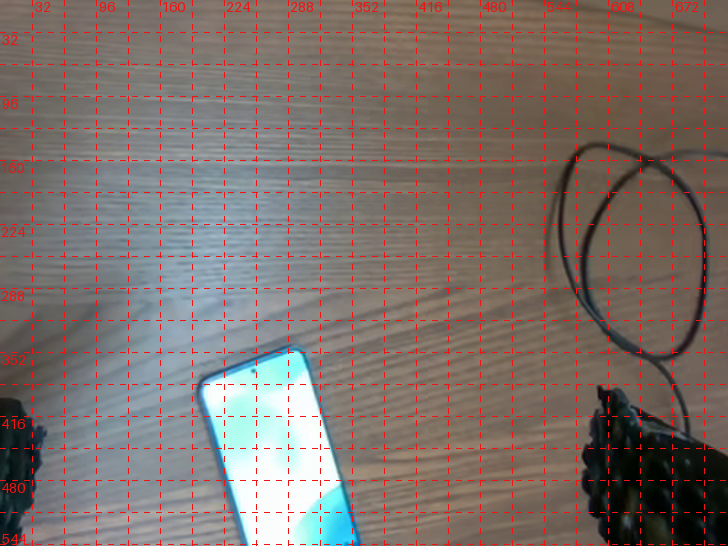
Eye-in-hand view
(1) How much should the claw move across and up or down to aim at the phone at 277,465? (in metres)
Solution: That's 0.027 m to the left and 0.243 m down.
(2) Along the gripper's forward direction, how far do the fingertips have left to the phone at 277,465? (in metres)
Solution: 0.206 m or so.
